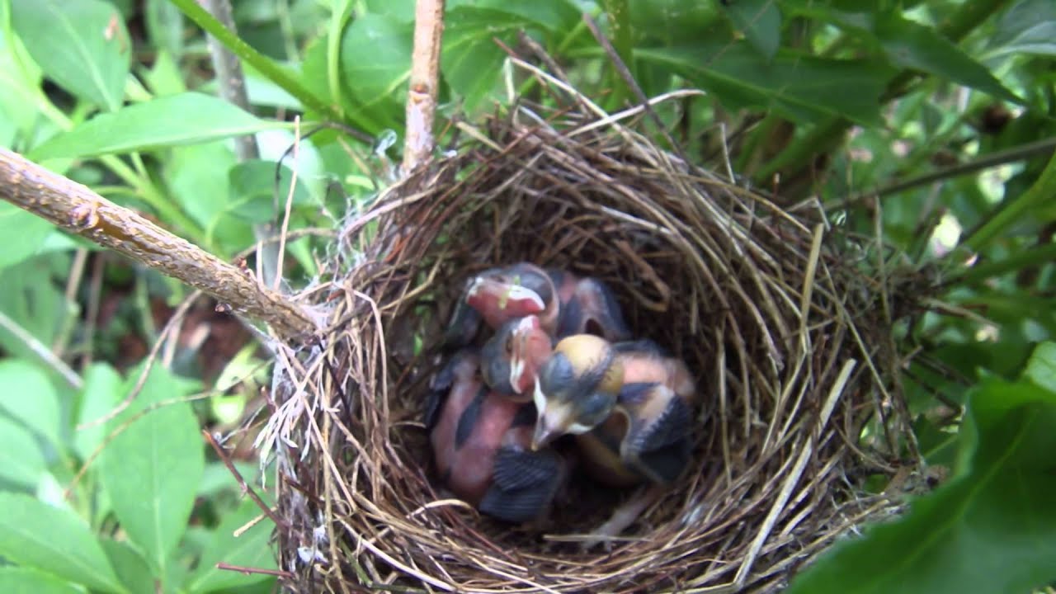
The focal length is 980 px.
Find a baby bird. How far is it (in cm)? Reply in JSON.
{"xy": [619, 414], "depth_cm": 21.7}
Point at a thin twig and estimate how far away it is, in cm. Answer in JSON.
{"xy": [289, 207], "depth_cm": 18.9}
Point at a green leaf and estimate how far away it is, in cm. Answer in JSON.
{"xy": [780, 79], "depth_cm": 19.7}
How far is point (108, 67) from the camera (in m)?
0.196
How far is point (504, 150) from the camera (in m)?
0.216
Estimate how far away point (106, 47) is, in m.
0.195
